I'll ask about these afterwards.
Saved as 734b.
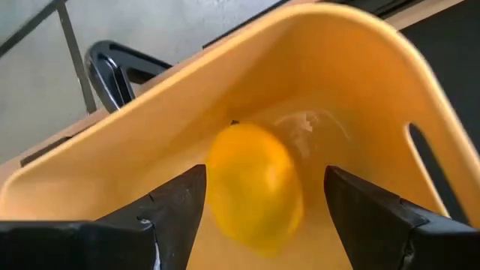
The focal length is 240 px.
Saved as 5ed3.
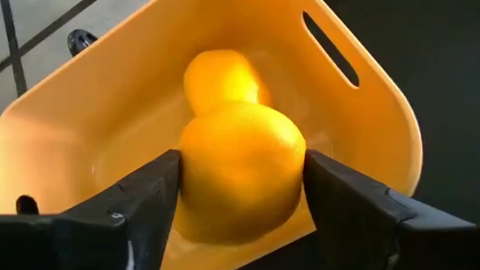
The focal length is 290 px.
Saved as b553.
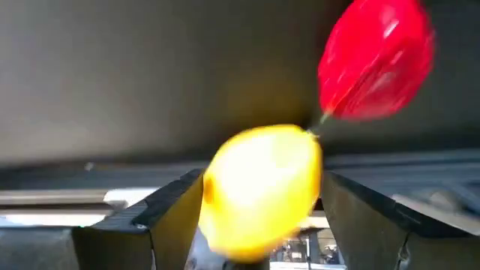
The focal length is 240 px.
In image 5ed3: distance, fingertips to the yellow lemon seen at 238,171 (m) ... 0.016
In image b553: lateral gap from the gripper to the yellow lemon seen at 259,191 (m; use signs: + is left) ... 0.003
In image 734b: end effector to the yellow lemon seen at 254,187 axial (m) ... 0.005
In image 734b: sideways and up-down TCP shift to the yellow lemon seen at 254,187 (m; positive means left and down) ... 0.004, 0.007
